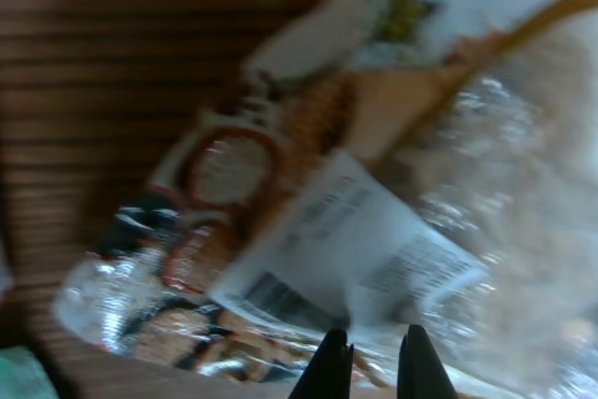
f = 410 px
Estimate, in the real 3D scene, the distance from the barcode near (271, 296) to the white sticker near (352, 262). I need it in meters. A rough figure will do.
0.02 meters
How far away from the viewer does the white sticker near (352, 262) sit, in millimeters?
96 millimeters
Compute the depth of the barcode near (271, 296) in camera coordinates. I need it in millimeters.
100 millimeters
